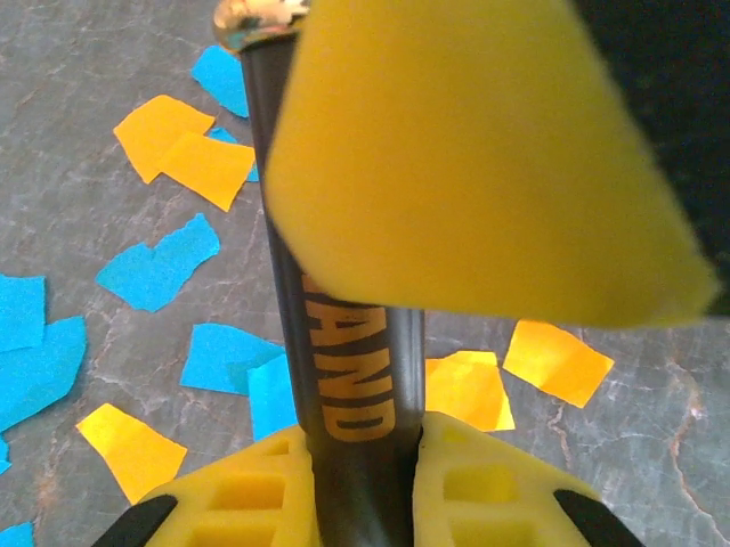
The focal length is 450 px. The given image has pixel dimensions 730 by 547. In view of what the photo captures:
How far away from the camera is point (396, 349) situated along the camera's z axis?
0.219 ft

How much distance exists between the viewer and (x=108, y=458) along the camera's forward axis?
242 millimetres

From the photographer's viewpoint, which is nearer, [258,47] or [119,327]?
[258,47]

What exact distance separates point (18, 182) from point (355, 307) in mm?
342

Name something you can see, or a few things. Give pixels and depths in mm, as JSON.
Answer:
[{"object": "hand brush", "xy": [348, 389], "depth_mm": 66}]

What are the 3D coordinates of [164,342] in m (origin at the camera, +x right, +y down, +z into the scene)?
(-0.116, 0.040, 0.265)

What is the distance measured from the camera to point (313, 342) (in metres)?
0.07

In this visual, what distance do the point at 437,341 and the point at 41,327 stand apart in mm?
237

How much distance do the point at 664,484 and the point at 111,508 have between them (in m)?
0.29

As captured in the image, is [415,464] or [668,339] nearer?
[415,464]

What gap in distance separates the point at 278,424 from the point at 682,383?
23.4 centimetres

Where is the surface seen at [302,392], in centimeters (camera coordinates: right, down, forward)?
(-0.9, 1.9, 7.0)

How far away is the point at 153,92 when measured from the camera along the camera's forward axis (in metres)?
0.33

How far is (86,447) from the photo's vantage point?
0.24m

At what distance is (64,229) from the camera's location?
11.48 inches

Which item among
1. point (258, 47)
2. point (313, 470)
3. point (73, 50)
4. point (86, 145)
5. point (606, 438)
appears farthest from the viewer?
point (73, 50)

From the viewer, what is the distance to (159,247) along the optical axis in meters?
0.29

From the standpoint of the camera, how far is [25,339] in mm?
264
